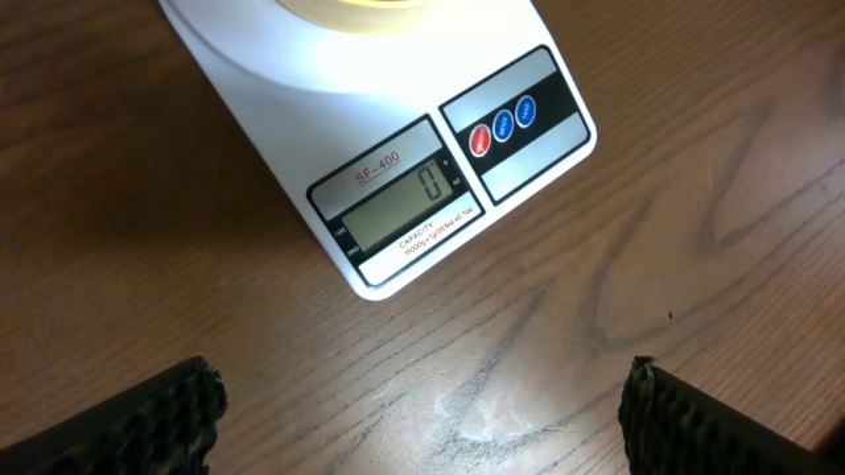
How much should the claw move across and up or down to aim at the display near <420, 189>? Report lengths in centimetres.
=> left: 0.2 centimetres, up: 0.4 centimetres
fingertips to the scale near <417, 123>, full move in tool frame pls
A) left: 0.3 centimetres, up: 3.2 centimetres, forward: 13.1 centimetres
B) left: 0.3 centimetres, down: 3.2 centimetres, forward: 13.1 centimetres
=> A
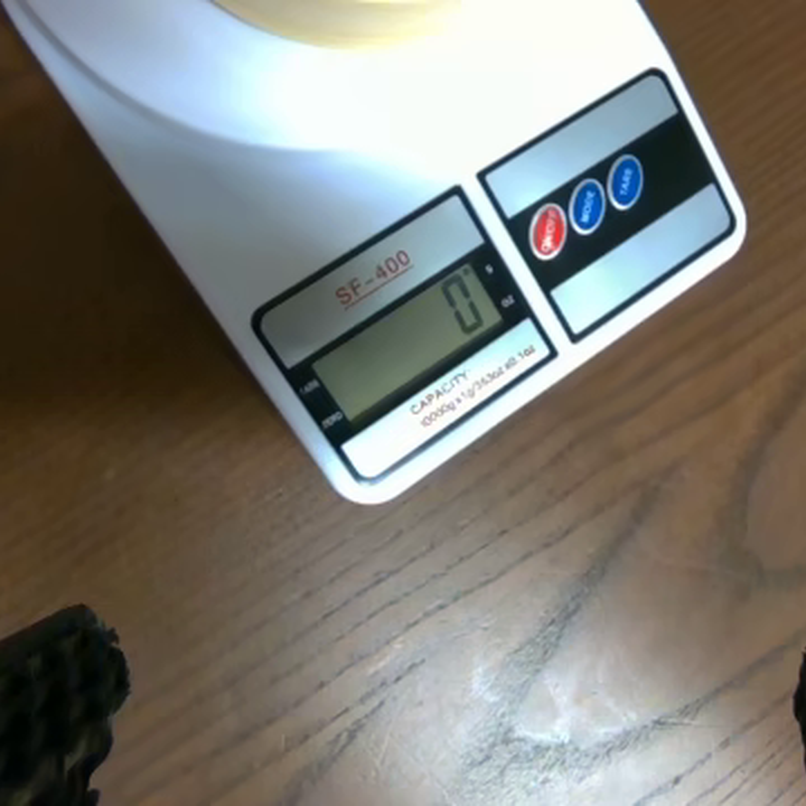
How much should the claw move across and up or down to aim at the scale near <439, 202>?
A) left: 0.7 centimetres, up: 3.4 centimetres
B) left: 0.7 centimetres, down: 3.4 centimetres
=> A
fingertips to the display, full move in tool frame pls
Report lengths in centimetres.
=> left: 0.5 centimetres, up: 0.5 centimetres, forward: 12.0 centimetres
